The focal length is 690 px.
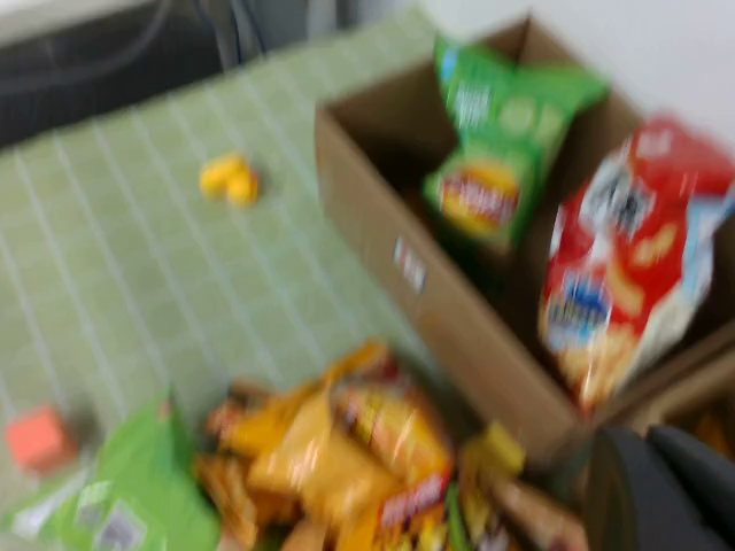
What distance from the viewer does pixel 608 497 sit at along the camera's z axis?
0.339 feet

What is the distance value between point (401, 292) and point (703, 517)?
0.457m

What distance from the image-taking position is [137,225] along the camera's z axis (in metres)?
0.609

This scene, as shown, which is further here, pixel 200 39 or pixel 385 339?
pixel 200 39

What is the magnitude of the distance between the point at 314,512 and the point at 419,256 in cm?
18.6

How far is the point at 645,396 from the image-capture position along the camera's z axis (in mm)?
435

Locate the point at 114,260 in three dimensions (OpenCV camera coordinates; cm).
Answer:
(-20.7, -2.0, 59.1)

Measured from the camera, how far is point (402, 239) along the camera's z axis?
0.493 m

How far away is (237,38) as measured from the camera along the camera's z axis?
1377 mm

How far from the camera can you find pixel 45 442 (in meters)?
0.478

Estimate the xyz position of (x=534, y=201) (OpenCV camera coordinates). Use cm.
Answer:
(14.2, -6.6, 55.5)

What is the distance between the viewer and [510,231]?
54.6cm

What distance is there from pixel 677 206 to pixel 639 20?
175 millimetres

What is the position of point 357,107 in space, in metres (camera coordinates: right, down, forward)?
(0.000, -0.139, 0.543)

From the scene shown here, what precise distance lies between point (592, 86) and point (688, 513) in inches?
19.31

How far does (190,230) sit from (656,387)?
39.2cm

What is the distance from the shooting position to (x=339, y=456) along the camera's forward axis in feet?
1.489

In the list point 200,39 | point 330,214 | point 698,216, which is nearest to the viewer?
point 698,216

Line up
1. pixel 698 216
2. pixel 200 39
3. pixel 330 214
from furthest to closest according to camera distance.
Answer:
1. pixel 200 39
2. pixel 330 214
3. pixel 698 216

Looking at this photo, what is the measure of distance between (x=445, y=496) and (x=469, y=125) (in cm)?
28.4

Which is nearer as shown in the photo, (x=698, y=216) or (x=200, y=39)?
(x=698, y=216)

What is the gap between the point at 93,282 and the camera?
580mm
